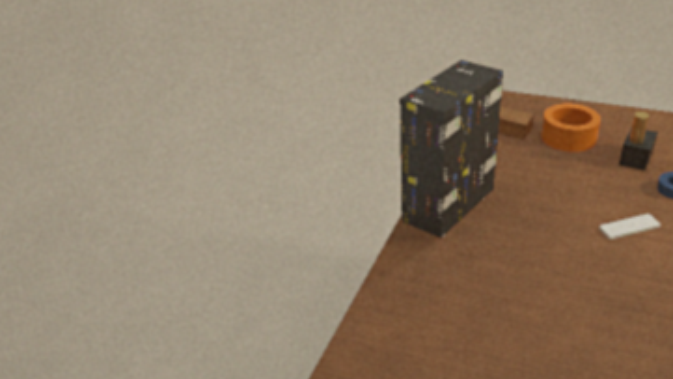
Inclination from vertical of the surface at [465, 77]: 90°
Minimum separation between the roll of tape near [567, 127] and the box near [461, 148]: 190 millimeters
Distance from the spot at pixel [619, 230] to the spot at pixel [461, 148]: 287 millimeters
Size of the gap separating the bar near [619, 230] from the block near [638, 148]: 142 millimeters
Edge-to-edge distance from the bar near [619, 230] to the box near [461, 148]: 193 millimeters
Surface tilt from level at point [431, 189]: 90°
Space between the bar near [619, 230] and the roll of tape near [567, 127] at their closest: 218 millimeters
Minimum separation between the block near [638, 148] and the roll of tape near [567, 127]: 56 millimeters
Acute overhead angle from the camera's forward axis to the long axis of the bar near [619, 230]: 78°
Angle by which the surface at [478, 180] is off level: 90°
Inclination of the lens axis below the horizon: 34°
